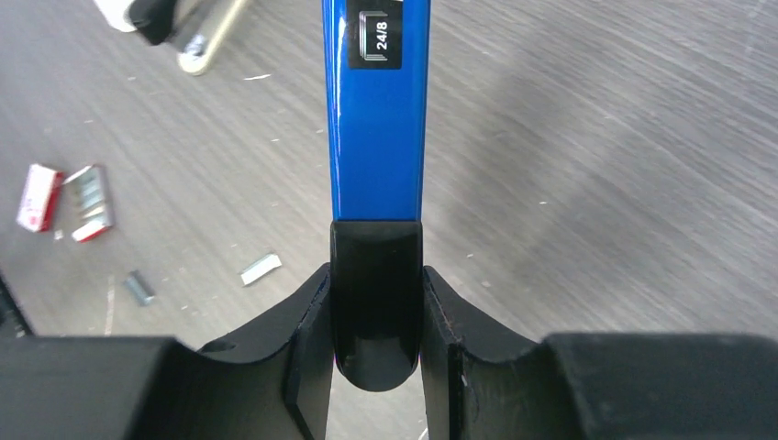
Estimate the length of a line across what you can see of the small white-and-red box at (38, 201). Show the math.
Physical size: about 7.0 cm
Endpoints: (32, 230), (47, 168)
Size in the image = sqrt((47 - 32)^2 + (230 - 168)^2) = 64 px
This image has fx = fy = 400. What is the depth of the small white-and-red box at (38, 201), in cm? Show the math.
Distance = focal length * physical size / size in the image = 400 * 7.0 / 64 = 43.8 cm
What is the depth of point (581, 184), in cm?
24.6
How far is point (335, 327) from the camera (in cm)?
12.2
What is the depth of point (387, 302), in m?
0.120
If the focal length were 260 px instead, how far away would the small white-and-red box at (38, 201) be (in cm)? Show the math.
Distance = focal length * physical size / size in the image = 260 * 7.0 / 64 = 28.4 cm
